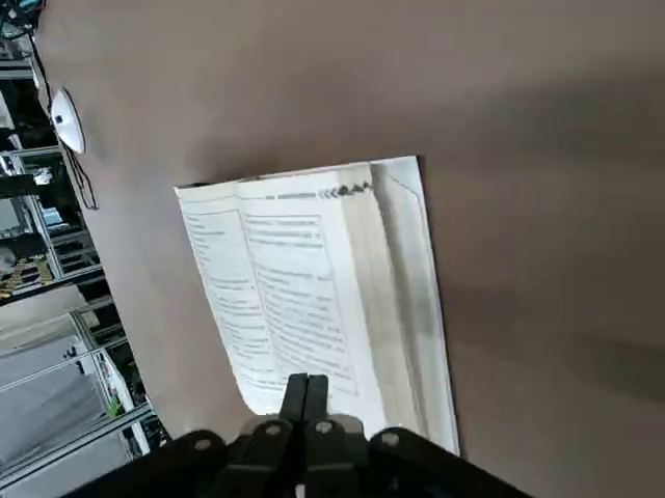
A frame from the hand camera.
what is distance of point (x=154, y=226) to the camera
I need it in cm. 64.3 centimetres.
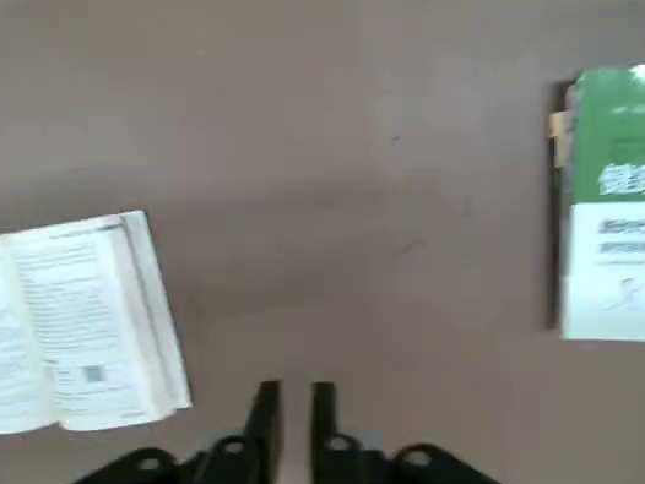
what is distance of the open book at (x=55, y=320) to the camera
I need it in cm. 54.5 centimetres.
